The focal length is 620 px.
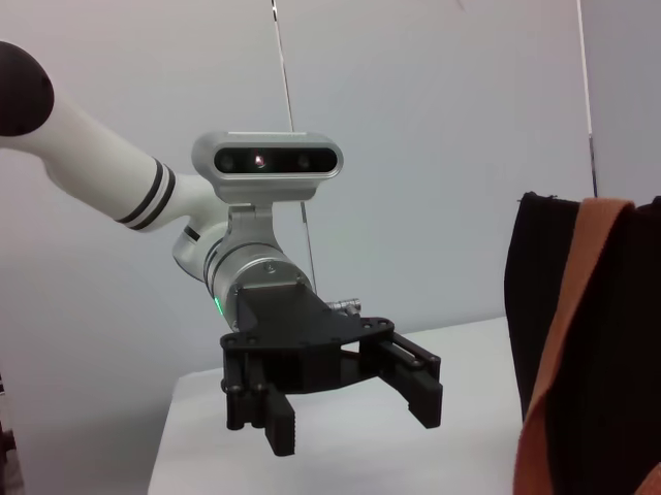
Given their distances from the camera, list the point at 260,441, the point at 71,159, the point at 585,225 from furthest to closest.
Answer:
1. the point at 260,441
2. the point at 71,159
3. the point at 585,225

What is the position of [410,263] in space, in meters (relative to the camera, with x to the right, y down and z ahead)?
(0.097, 0.019, 0.830)

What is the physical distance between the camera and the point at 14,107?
39.1 cm

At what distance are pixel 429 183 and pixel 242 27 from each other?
304mm

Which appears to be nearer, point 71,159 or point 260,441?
point 71,159

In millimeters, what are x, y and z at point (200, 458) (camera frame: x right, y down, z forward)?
(-111, 171, 514)

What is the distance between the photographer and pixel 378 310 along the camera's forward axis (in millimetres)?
827

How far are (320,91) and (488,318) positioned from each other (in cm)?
37.8

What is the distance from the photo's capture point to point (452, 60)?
811mm

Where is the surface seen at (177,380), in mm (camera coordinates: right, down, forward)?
(-199, 163, 782)

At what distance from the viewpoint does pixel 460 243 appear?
84.0 cm

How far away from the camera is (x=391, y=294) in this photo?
2.718ft

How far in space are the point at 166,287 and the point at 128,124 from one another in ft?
0.656

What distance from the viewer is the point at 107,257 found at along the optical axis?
753 mm

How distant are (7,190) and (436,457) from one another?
1.855 feet

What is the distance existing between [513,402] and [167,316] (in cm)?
42.9

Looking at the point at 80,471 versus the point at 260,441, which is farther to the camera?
the point at 80,471

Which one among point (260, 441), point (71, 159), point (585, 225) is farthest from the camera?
point (260, 441)

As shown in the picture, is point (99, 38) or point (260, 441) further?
point (99, 38)

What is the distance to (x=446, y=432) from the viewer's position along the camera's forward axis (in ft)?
1.660

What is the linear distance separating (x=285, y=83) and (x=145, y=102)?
16.9cm

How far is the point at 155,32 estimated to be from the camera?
0.739m

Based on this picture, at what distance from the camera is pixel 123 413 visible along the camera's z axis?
77.1cm
